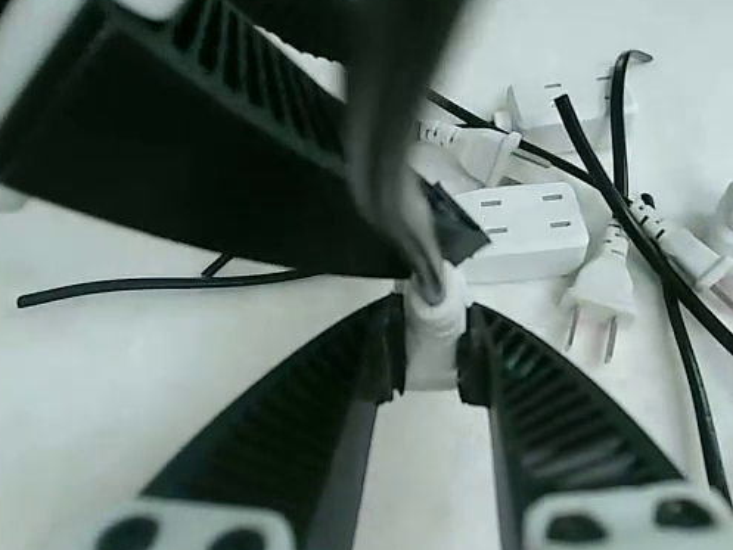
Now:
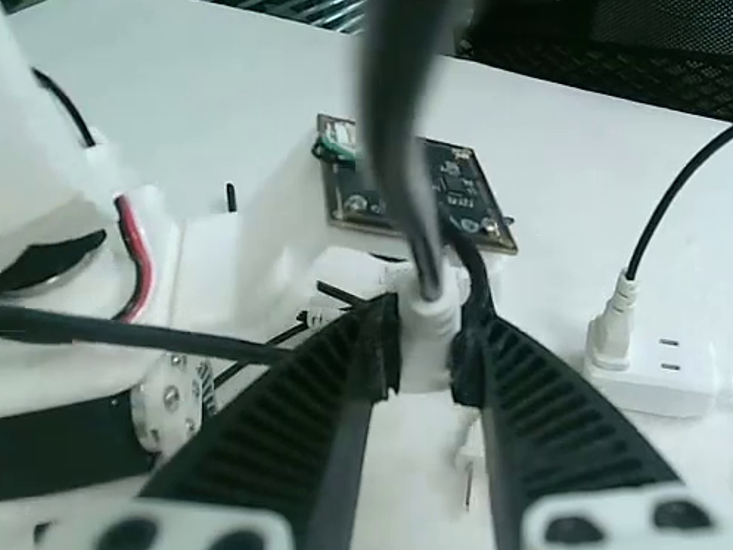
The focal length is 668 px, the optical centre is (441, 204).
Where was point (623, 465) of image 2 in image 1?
on the gripper
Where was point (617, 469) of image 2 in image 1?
on the gripper
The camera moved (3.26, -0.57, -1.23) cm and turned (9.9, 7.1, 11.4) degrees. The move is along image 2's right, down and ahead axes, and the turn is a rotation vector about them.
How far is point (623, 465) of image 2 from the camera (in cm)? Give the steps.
Match in image 1: it moves with the camera, so can't triangulate
Depth ~ 8.4 cm
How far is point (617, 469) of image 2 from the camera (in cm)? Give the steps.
Match in image 1: it moves with the camera, so can't triangulate
Depth ~ 8.4 cm
